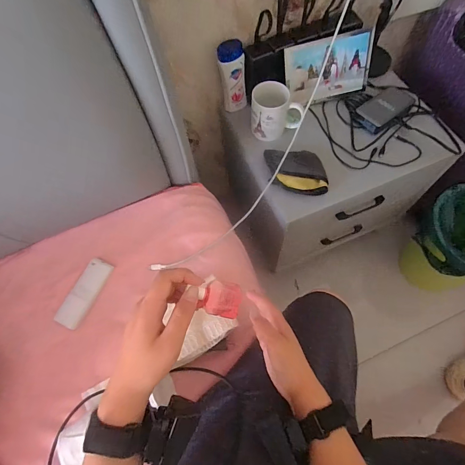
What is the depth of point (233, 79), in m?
0.659
